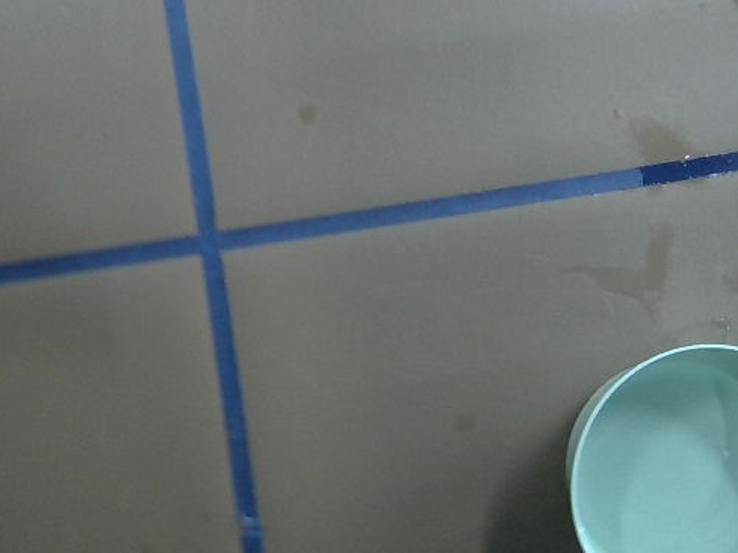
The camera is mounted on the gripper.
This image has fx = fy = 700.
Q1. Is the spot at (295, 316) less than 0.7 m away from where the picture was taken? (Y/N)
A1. Y.

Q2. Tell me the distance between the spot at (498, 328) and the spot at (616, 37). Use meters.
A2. 0.153 m.

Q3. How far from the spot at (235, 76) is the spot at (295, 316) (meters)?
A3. 0.117 m.

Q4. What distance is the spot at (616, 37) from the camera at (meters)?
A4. 0.338 m.

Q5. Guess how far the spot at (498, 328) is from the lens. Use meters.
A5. 0.332 m.

